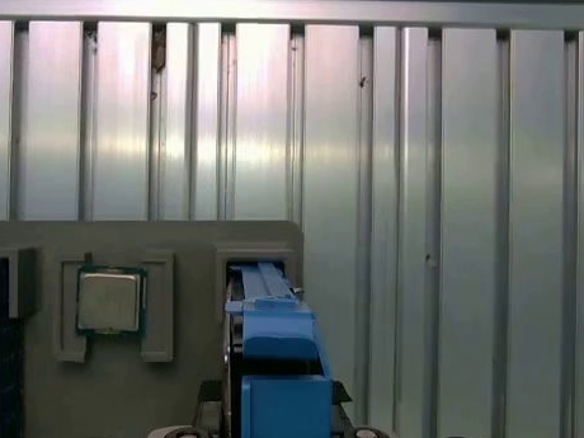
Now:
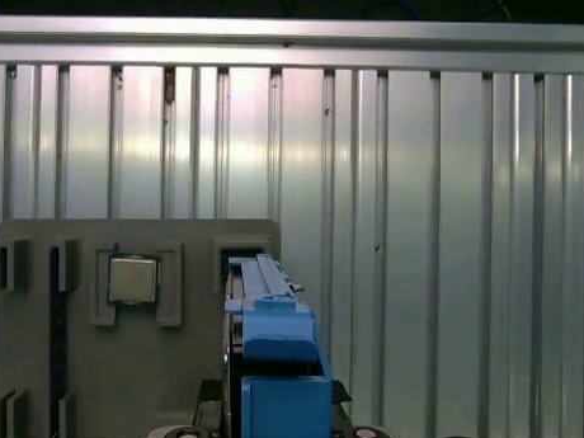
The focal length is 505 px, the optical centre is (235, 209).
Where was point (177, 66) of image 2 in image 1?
[168, 22]
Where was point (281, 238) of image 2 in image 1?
[303, 247]
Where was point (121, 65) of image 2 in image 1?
[95, 21]
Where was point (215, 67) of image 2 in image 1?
[218, 24]
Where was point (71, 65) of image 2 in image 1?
[31, 21]
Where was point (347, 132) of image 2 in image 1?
[389, 109]
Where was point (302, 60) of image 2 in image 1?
[331, 14]
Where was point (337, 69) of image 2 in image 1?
[376, 26]
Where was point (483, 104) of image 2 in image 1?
[564, 73]
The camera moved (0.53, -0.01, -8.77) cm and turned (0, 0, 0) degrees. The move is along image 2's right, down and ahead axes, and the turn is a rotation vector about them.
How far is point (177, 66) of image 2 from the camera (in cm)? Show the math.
Same point in image 1: (168, 22)
Lens distortion: small
Corrected for the turn = (168, 22) rotated by (0, 0, 0) degrees = (168, 22)
Disparity in y = 22 - 66 = -44 px
Pixels from centre = 22 - 209 = -187 px
Depth = (focal length · move down - pixels from centre · move ahead) / disparity = (505 · (-0.01) - (-187) · (-8.77)) / (-44) = (-5.05 - 1639.99) / (-44) = -1645.04 / (-44) = 37.4 cm
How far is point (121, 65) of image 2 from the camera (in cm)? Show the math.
Same point in image 1: (95, 21)
Lens distortion: small
Corrected for the turn = (95, 21) rotated by (0, 0, 0) degrees = (95, 21)
Disparity in y = 21 - 65 = -44 px
Pixels from centre = 21 - 209 = -188 px
Depth = (focal length · move down - pixels from centre · move ahead) / disparity = (505 · (-0.01) - (-188) · (-8.77)) / (-44) = (-5.05 - 1648.76) / (-44) = -1653.81 / (-44) = 37.6 cm
